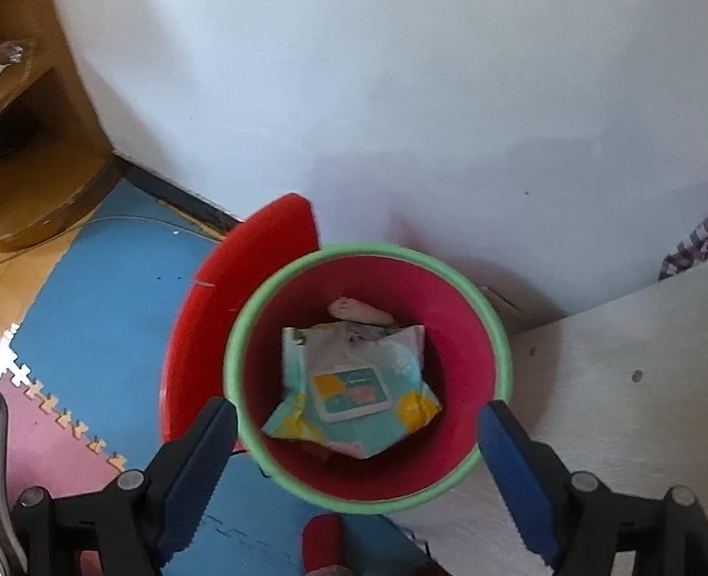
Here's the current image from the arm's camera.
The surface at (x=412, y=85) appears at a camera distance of 29.1 cm.
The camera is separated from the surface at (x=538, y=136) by 27.1 cm.
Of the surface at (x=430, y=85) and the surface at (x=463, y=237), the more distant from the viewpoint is the surface at (x=463, y=237).
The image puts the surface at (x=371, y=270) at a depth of 38.4 cm.
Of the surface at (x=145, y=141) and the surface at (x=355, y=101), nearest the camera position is the surface at (x=355, y=101).
